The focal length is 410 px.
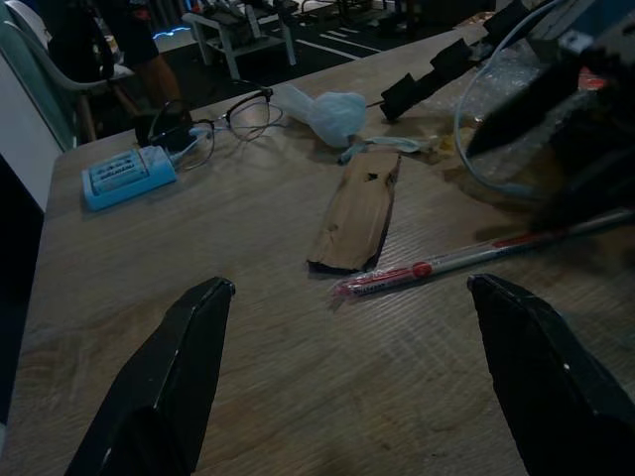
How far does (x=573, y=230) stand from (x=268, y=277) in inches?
7.68

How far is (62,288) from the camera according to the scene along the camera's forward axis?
0.981ft

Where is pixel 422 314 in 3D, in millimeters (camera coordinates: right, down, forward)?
(55, 44, 223)

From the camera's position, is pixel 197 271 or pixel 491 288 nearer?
pixel 491 288

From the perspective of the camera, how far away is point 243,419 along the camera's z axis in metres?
0.20

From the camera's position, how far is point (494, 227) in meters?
0.27

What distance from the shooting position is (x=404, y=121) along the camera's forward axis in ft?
1.40

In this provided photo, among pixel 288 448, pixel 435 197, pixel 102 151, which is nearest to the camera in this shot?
pixel 288 448

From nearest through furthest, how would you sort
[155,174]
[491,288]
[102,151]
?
[491,288] → [155,174] → [102,151]

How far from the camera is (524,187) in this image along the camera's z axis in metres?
0.29

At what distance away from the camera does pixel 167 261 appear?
0.30 meters

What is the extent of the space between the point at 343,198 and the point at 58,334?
21.6 centimetres

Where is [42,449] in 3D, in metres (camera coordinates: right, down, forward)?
(-0.137, 0.106, 0.200)

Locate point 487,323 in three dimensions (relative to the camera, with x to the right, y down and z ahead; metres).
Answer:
(0.039, 0.021, 0.096)

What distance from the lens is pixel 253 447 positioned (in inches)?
7.23

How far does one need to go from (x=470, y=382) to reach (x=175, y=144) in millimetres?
371

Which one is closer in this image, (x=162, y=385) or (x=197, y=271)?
(x=162, y=385)

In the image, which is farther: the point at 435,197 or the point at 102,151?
the point at 102,151

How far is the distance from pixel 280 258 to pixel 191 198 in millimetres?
133

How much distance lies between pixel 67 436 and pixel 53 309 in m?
0.11

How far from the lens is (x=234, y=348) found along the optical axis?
22.8 centimetres

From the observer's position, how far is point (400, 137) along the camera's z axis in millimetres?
399

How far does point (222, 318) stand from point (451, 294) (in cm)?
16.3
